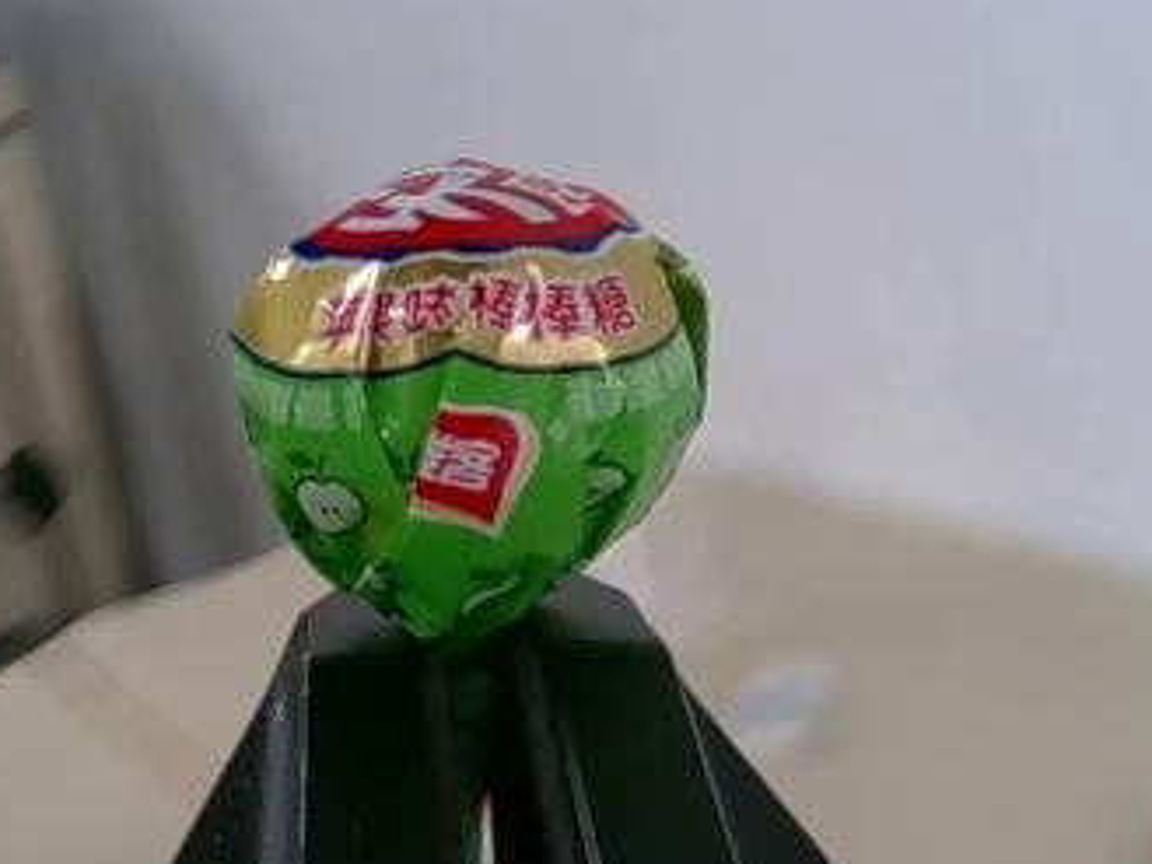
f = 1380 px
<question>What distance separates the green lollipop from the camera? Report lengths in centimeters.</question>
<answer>7.3 cm.</answer>
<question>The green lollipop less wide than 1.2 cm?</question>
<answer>Nope.</answer>
